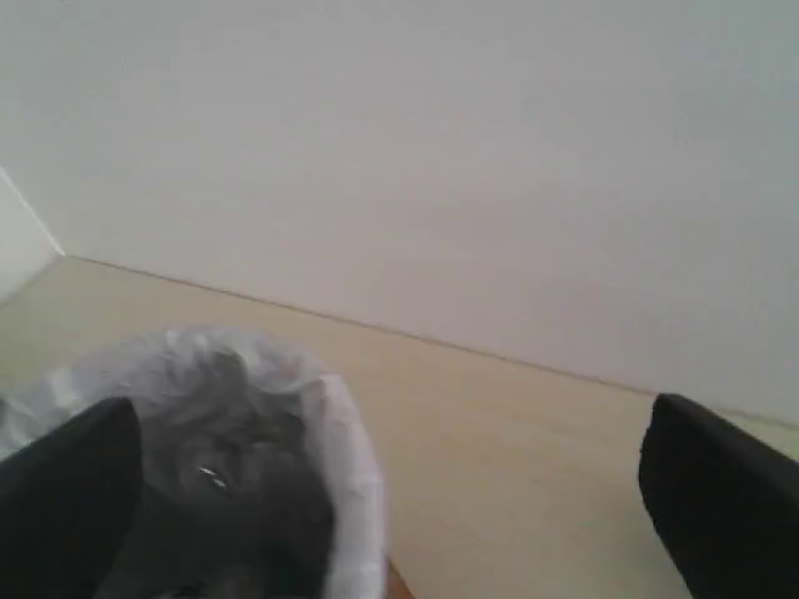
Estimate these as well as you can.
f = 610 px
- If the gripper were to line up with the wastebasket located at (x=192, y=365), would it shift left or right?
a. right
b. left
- b
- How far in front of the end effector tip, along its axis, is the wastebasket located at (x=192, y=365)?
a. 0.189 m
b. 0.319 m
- a
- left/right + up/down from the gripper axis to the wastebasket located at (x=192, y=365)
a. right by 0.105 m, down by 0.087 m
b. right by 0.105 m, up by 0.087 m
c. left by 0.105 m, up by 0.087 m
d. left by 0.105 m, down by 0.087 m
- d
